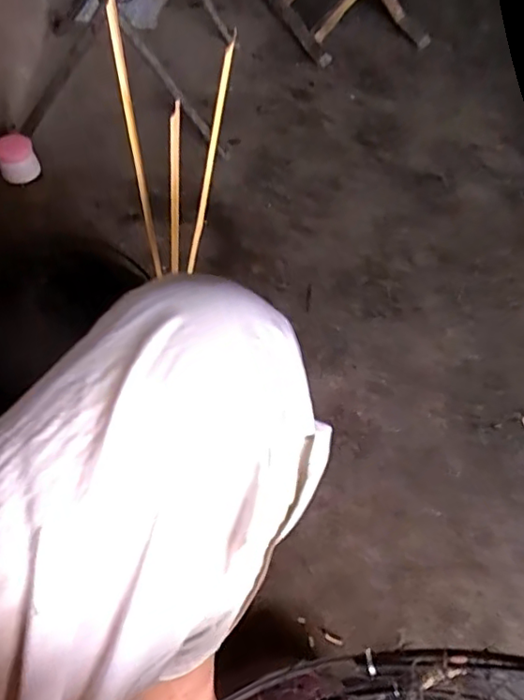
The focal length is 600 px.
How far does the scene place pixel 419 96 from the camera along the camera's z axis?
119.4 centimetres

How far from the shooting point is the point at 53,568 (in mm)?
281

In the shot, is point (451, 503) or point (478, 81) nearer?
point (451, 503)

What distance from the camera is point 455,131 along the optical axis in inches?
43.95

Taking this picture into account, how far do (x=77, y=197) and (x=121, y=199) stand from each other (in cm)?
7.6

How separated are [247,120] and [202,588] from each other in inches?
38.35

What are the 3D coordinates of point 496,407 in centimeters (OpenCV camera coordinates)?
(30.7, 7.5, 78.4)

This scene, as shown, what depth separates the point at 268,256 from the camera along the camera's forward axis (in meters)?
0.94

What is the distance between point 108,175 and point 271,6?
0.67m

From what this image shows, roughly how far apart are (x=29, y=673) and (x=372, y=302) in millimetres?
690

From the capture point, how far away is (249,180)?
3.398 ft

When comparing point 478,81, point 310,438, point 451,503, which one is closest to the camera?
point 310,438

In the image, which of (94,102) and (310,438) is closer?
(310,438)

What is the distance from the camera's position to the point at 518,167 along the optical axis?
1062 millimetres

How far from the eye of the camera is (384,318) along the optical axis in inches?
33.99

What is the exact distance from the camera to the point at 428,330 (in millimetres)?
855

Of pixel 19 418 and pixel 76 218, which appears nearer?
pixel 19 418

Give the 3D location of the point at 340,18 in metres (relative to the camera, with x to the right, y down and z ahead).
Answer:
(0.164, -0.692, 1.228)

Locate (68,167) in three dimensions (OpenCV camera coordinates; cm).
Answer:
(-31.8, -30.1, 97.2)

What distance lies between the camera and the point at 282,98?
3.782ft

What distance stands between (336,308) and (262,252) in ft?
0.59

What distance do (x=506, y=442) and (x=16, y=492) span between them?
0.64 meters

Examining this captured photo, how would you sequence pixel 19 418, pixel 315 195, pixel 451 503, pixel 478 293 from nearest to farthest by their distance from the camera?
pixel 19 418
pixel 451 503
pixel 478 293
pixel 315 195
